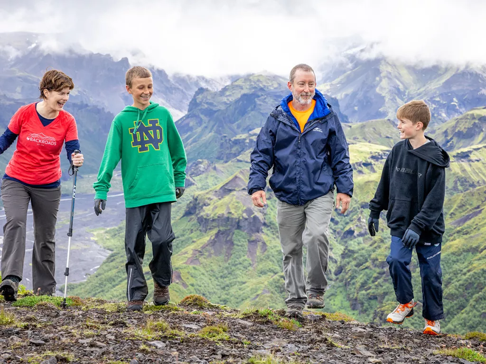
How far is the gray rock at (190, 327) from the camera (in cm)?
727.5
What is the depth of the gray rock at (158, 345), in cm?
600.0
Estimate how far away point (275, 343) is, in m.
6.551
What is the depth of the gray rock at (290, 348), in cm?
628.7
